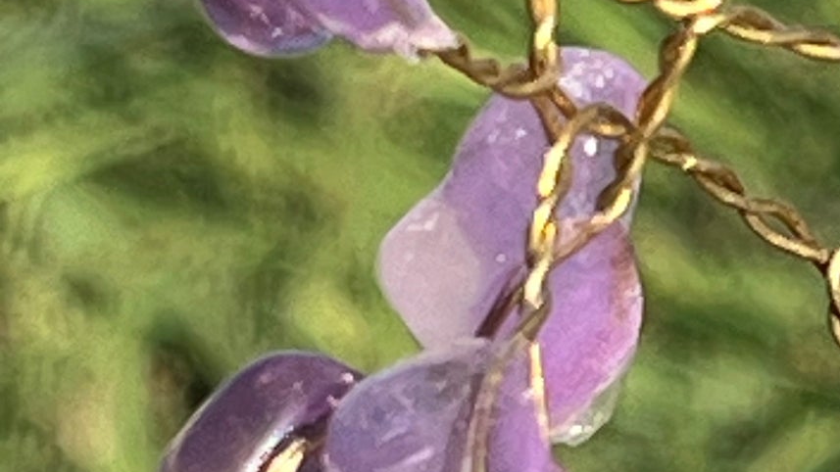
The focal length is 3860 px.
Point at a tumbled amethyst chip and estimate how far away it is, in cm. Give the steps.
Position in the image: (489, 246)
Opposite edges: (554, 438), (566, 49)
Apparent span = √((566 - 554)² + (438 - 49)²) = 389 px
Physical span ≈ 1.2 cm
Depth = focal length × physical span / apparent span = 3860 × 1.2 / 389 = 11.9 cm
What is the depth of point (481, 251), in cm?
12.1
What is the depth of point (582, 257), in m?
0.120
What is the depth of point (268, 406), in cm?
11.8
